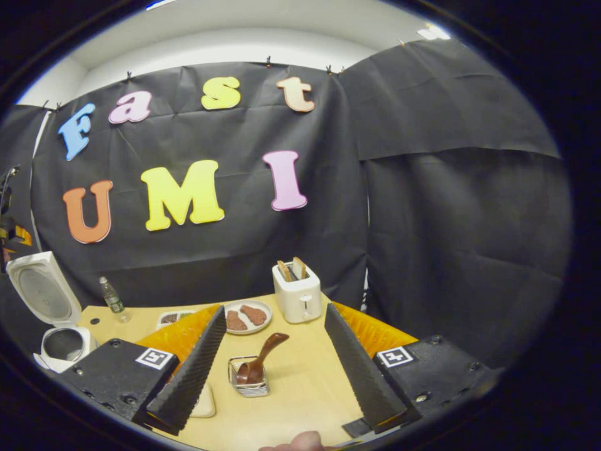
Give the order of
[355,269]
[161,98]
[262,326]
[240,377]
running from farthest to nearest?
[355,269] → [161,98] → [262,326] → [240,377]

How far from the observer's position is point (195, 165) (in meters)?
0.76

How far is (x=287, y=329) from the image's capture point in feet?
1.83

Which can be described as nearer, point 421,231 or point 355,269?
point 421,231

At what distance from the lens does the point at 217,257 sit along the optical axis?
2.624 ft

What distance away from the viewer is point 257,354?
44.3cm

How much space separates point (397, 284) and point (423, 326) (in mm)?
310

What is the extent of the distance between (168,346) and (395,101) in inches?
48.58

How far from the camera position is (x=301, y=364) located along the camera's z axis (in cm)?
39.9

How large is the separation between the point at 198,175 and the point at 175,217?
0.23 metres

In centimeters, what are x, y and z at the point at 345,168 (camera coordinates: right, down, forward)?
(25.2, -35.3, 104.7)

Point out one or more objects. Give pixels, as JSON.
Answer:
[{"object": "pale dish", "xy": [204, 402]}, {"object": "holder", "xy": [248, 383]}]

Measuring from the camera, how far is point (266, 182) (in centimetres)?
88.2

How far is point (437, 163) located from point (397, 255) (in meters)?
0.55

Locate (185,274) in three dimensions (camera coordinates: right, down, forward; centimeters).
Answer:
(-49.1, 24.0, 74.6)

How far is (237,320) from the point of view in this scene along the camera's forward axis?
23.21 inches

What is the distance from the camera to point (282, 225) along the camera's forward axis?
91.9cm

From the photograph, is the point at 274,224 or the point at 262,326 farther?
the point at 274,224
